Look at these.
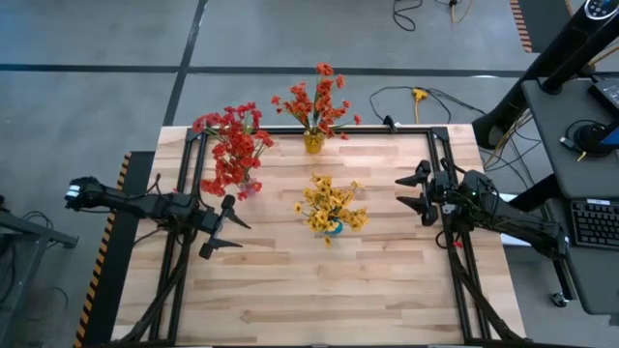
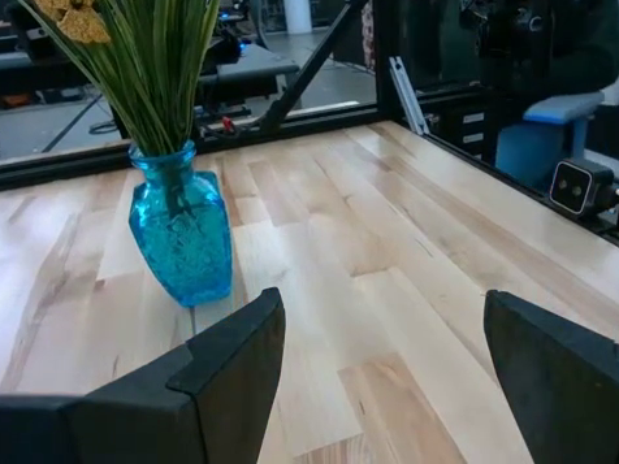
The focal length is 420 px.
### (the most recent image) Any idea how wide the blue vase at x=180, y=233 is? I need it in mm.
69 mm.

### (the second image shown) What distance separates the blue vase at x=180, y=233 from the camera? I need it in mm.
310 mm.

